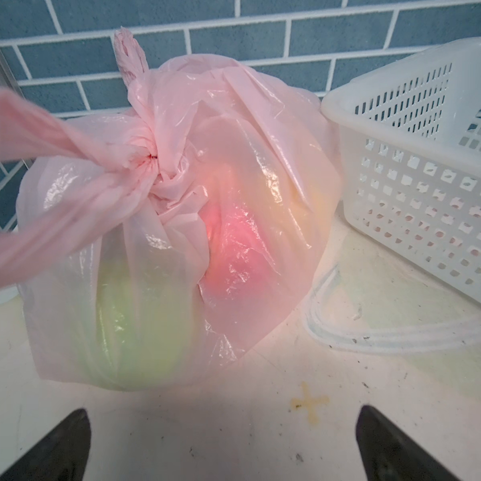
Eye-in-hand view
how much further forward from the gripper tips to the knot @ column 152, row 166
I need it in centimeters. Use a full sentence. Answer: The along-axis distance from the fingertips to the knot @ column 152, row 166 works out to 8.3 cm.
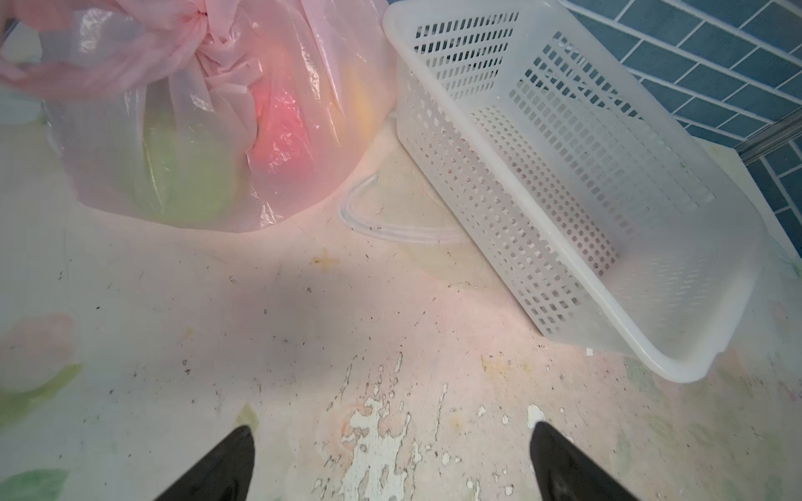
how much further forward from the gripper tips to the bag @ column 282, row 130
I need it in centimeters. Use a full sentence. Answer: The along-axis distance from the fingertips to the bag @ column 282, row 130 works out to 16.7 cm.
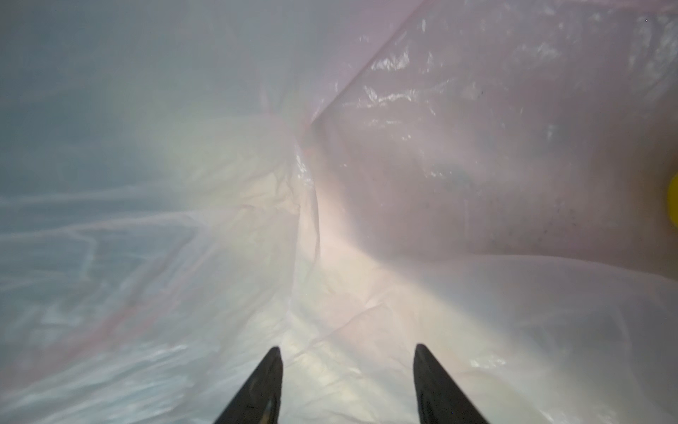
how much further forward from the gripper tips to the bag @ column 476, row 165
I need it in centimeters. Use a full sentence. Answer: The along-axis distance from the fingertips to the bag @ column 476, row 165 works out to 12.3 cm.
